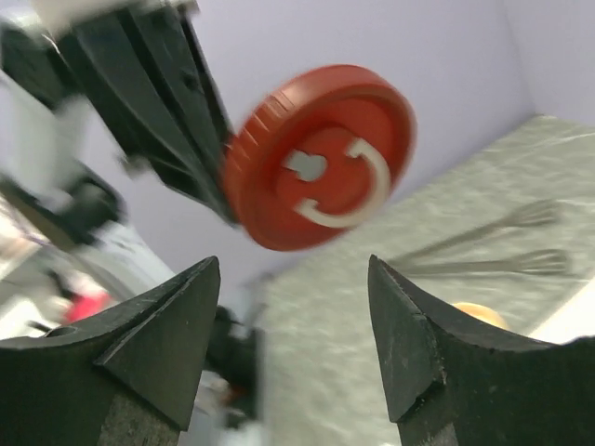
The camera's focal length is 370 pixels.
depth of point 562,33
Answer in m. Approximately 0.618 m.
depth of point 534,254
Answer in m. Approximately 0.503 m.
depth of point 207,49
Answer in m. Approximately 0.703 m.
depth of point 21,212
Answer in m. Approximately 0.457 m.
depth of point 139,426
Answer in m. Approximately 0.081 m.
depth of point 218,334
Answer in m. Approximately 0.578 m.
